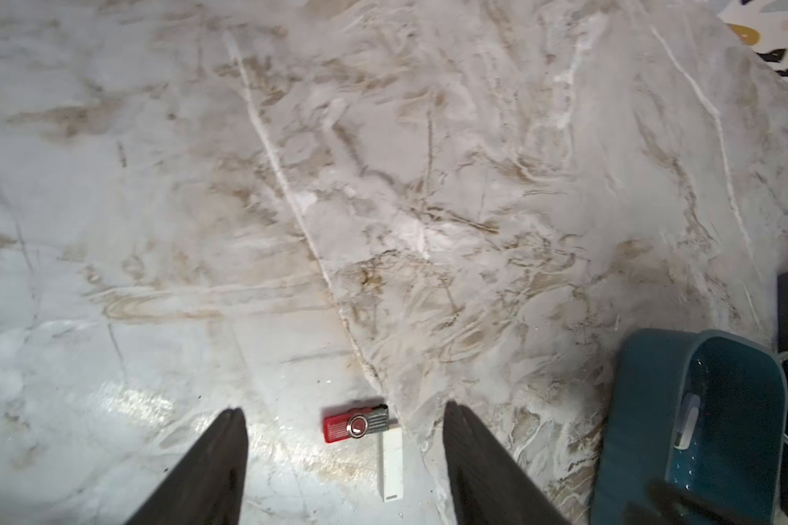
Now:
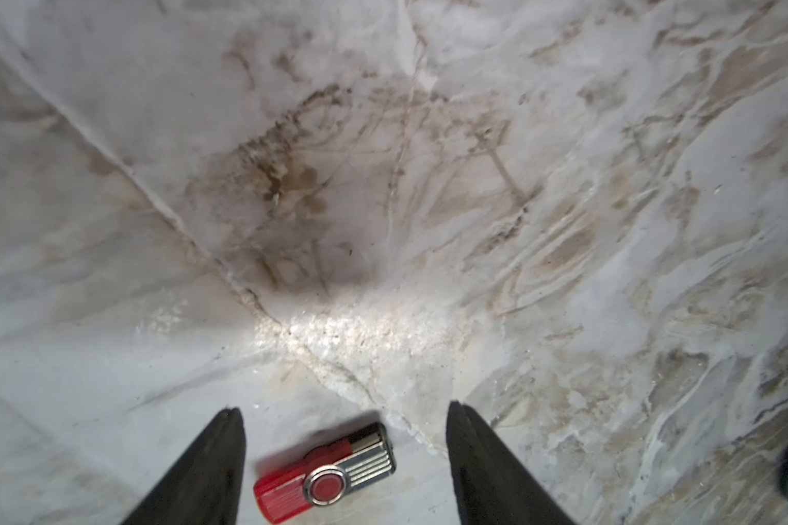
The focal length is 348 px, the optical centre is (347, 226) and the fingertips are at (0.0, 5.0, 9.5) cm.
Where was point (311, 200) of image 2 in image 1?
[378, 288]
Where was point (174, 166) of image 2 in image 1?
[334, 263]
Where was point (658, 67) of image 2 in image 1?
[509, 271]
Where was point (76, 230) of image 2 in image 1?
[294, 277]
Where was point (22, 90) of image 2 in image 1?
[297, 227]
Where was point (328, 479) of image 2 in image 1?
[359, 422]
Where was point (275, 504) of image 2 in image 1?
[332, 432]
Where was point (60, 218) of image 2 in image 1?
[290, 271]
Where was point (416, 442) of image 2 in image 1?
[398, 422]
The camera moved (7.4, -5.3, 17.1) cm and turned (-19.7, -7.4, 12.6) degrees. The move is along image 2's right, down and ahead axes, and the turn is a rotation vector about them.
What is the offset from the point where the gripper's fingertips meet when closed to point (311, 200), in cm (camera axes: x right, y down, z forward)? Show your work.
Same point in image 1: (378, 288)
Lens distortion: small
Corrected for the turn = (378, 288) rotated by (19.7, 7.4, -12.6) degrees = (424, 154)
Disparity in x = 424 - 311 = 113 px
Pixels from centre = 424 - 347 = 77 px
Depth = (focal length × move right - pixels from centre × move ahead) / disparity = (348 × 7.4 - 77 × 17.1) / 113 = (2575.2 - 1316.7) / 113 = 1258.5 / 113 = 11.1 cm
Right of the camera = (x - centre x) × depth / focal length = (311 - 347) × 11.1 / 348 = -1.1 cm
Down from the camera = (y - centre y) × depth / focal length = (200 - 226) × 11.1 / 348 = -0.8 cm
Offset = (right, down, depth) - fingertips = (-1.1, -0.8, 11.1) - (0.0, 5.0, 9.5) = (-1.1, -5.8, 1.6) cm
Between the fingers? no
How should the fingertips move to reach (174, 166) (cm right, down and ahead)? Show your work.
Same point in image 1: (334, 263)
Lens distortion: small
Corrected for the turn = (334, 263) rotated by (19.7, 7.4, -12.6) degrees = (374, 139)
Disparity in x = 374 - 174 = 200 px
Pixels from centre = 374 - 347 = 27 px
Depth = (focal length × move right - pixels from centre × move ahead) / disparity = (348 × 7.4 - 27 × 17.1) / 200 = (2575.2 - 461.7) / 200 = 2113.5 / 200 = 10.6 cm
Right of the camera = (x - centre x) × depth / focal length = (174 - 347) × 10.6 / 348 = -5.3 cm
Down from the camera = (y - centre y) × depth / focal length = (166 - 226) × 10.6 / 348 = -1.8 cm
Offset = (right, down, depth) - fingertips = (-5.3, -1.8, 10.6) - (0.0, 5.0, 9.5) = (-5.3, -6.8, 1.1) cm
Between the fingers? no
